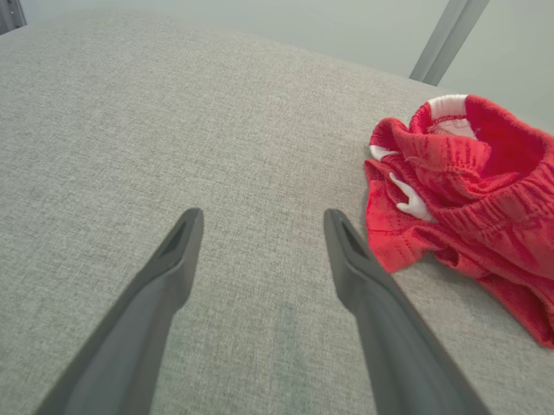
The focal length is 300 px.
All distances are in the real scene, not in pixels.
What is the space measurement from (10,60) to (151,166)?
0.17 meters

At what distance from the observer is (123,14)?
296mm

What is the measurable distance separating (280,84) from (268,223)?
15.0cm

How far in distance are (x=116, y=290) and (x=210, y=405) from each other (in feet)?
0.19

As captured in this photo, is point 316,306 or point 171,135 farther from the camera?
point 171,135

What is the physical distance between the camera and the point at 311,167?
19.3 cm

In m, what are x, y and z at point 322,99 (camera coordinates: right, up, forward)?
(0.038, 0.090, 0.255)

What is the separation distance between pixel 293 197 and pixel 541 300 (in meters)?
0.13

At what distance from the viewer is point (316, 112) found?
0.24 meters

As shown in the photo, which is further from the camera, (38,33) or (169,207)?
(38,33)

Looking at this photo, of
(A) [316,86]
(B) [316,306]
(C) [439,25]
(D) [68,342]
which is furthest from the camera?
(C) [439,25]

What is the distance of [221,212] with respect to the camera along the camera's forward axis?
156 mm

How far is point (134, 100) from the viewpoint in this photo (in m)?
0.20

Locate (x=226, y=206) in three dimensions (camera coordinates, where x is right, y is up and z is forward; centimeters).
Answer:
(-2.6, 0.0, 15.9)

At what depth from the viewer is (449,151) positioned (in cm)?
14.0

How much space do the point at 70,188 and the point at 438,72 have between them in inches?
28.42

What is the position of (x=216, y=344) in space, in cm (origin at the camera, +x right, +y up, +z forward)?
(-2.4, -5.4, 11.8)

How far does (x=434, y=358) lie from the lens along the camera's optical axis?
6.3 cm

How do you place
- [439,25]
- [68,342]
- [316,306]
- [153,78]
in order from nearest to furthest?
[68,342] → [316,306] → [153,78] → [439,25]

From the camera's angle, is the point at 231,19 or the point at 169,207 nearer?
the point at 169,207

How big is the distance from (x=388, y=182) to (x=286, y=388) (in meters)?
0.12

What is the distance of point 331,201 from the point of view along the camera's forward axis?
177 millimetres

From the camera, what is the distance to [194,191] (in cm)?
16.0
